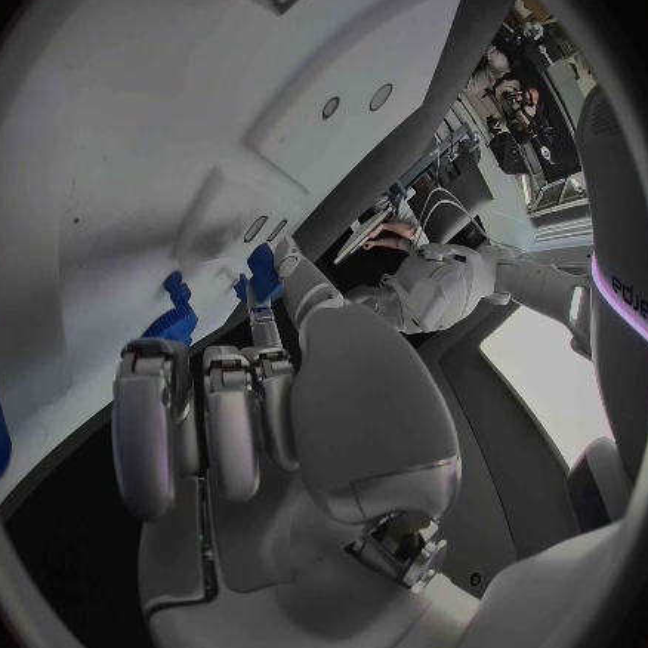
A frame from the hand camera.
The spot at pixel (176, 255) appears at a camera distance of 91mm.
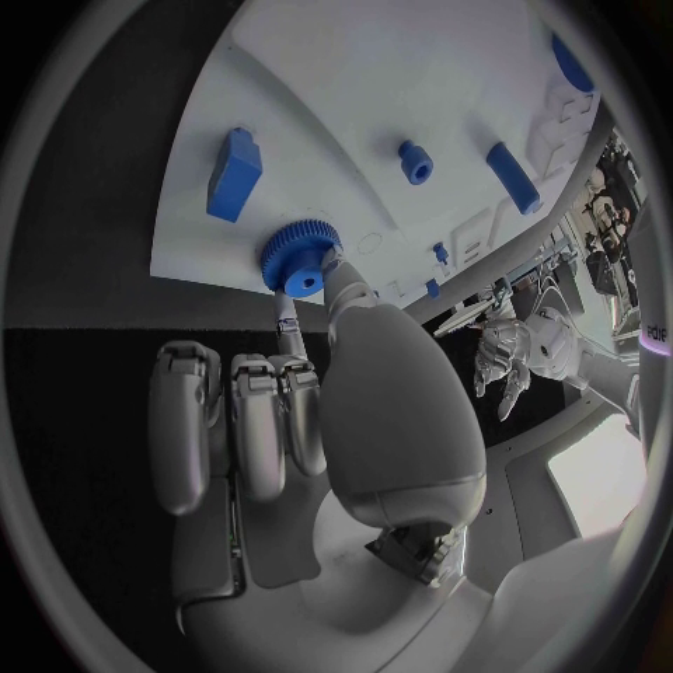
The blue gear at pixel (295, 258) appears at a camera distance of 114mm.
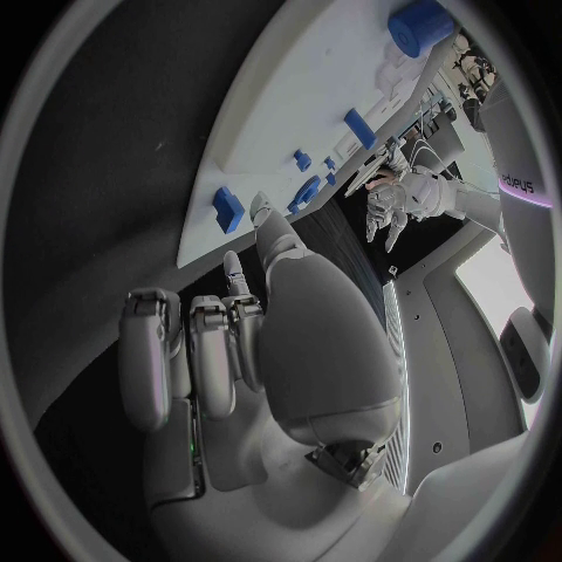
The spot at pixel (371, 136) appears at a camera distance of 117mm.
